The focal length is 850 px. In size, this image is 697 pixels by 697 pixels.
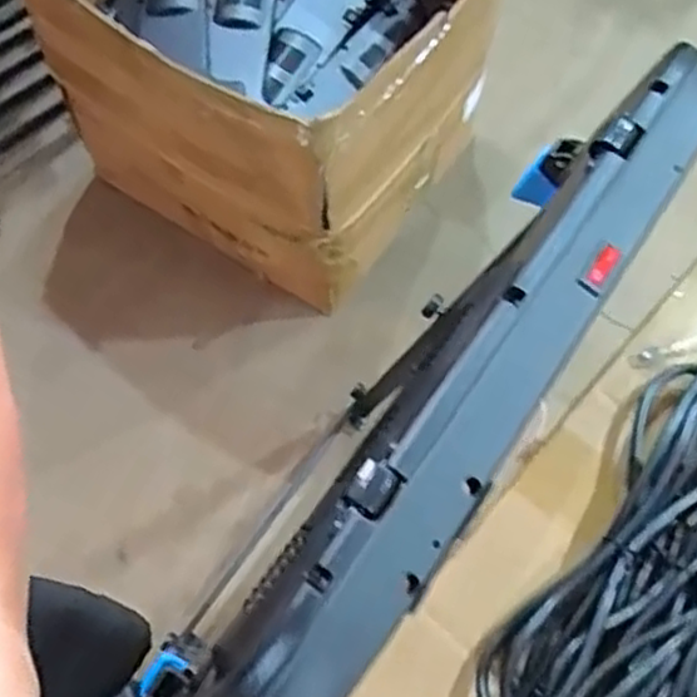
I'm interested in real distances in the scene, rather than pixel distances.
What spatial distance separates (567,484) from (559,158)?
0.29 m

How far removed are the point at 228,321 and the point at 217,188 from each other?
323 mm

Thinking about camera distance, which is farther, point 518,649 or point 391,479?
point 518,649

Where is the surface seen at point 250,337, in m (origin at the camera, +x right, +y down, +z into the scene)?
(-0.184, -0.020, 1.614)

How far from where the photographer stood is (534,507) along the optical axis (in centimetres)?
47.6

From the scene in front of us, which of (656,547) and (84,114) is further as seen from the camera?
(84,114)

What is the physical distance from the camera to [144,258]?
1.64 m

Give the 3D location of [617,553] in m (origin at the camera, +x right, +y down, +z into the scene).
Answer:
(0.141, 0.107, 0.440)

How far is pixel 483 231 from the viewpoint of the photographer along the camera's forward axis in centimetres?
162.7

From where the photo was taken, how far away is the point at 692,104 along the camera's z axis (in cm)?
46.7

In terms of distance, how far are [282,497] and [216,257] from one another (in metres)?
0.47

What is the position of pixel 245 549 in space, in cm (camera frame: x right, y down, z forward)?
(-17.1, 33.5, 143.7)

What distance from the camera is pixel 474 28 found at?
1281mm

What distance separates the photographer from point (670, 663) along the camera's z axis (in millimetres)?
398

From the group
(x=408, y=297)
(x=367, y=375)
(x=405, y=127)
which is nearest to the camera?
(x=405, y=127)

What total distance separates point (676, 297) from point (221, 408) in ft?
3.84

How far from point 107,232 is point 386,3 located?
67.2 centimetres

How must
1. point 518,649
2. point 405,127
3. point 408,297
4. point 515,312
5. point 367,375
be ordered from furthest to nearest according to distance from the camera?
point 408,297 → point 367,375 → point 405,127 → point 518,649 → point 515,312

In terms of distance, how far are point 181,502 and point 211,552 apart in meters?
0.10

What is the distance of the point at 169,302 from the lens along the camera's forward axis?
162.8 cm

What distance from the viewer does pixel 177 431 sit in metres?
1.47

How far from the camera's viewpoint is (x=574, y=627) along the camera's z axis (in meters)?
0.44
